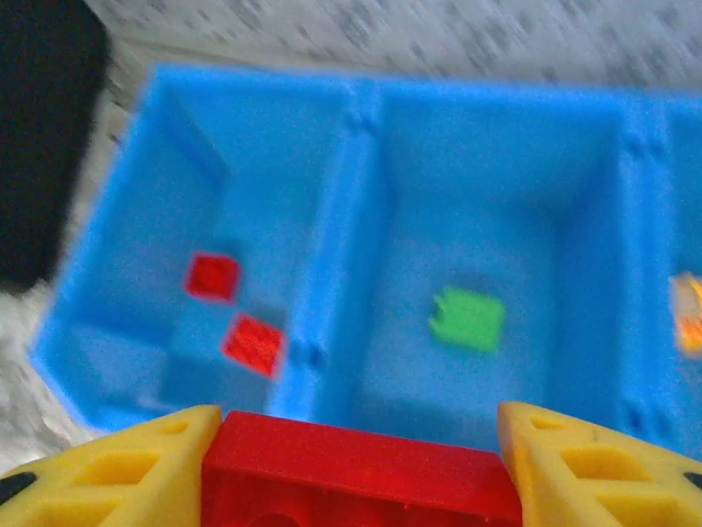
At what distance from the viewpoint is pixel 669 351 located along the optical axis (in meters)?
0.18

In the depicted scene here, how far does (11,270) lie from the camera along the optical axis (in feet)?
1.08

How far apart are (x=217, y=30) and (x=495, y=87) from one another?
0.34 meters

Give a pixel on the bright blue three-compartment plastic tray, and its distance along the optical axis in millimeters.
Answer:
(328, 275), 219 millimeters

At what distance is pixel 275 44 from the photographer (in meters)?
0.44

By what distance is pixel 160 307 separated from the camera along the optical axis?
1.049 feet

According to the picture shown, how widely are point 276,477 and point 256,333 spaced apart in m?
0.24

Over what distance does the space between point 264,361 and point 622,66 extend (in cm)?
34.7

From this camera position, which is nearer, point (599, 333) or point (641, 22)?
point (599, 333)

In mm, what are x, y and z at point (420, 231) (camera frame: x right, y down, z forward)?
(54, -26, 337)

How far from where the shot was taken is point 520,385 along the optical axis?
288 mm

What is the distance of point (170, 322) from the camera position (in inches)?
13.14

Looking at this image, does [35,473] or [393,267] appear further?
[393,267]

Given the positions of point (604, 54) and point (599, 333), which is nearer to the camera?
point (599, 333)

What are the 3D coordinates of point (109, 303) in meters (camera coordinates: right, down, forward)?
(-0.154, 0.025, 0.270)

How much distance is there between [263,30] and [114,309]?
0.32 meters

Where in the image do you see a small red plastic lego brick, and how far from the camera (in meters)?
[362, 479], 0.072 meters

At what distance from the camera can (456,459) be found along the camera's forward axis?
0.263 feet

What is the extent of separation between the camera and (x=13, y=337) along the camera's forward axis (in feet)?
1.19
